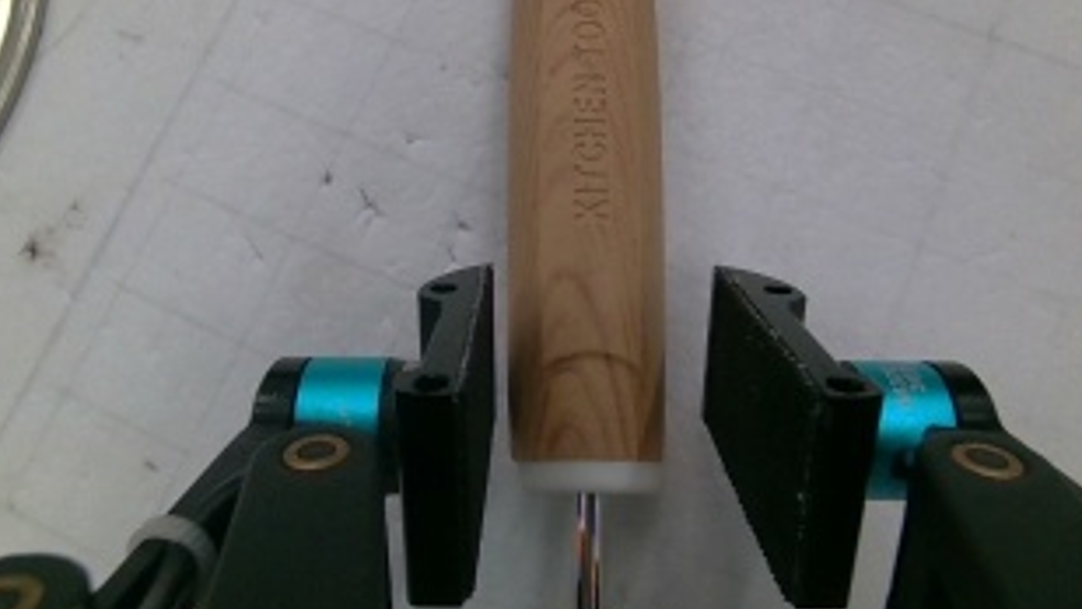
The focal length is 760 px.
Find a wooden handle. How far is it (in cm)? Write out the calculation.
Position in the image: (583, 82)
Opposite edges: (512, 182), (660, 182)
Span in pixels = 660 − 512 = 148 px
Real span ≈ 2.2 cm
Distance from the camera = focal length × real span / span in pixels = 760 × 2.2 / 148 = 11.3 cm
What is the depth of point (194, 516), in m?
0.067
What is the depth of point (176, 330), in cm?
12.6
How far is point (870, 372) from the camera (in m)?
0.081
